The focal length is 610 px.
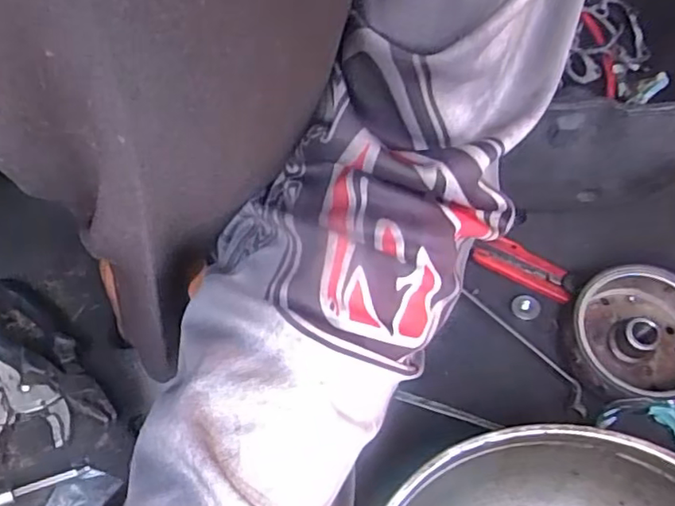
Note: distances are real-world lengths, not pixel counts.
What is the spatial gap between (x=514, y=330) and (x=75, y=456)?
1.217ft

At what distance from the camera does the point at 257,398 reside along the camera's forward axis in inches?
7.15

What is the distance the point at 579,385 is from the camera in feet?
1.525

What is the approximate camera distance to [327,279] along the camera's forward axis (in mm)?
204

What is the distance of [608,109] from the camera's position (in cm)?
45.6

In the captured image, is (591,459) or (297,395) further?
(591,459)

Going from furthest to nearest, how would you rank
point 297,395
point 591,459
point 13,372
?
point 13,372
point 591,459
point 297,395

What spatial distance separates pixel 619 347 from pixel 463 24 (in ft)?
1.207

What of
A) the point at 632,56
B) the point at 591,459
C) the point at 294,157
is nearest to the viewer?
the point at 294,157

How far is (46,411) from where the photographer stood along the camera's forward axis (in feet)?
1.527

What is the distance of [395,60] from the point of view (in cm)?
20.2

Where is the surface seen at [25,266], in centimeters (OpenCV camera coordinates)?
(-28.3, 1.4, 54.3)

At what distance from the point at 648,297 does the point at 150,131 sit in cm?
44.4

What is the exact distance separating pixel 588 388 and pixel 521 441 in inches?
5.35

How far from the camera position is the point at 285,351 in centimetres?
19.2

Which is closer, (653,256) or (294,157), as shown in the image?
(294,157)

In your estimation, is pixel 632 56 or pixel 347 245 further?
pixel 632 56

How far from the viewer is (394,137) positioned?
228 mm

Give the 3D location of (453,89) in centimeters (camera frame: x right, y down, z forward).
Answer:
(3.9, -5.5, 22.0)

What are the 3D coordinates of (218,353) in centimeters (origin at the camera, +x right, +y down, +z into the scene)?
(-3.9, 3.3, 19.3)

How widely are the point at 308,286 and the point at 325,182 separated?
5.4 centimetres

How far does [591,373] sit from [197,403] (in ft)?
1.199

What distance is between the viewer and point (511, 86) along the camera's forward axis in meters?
0.245
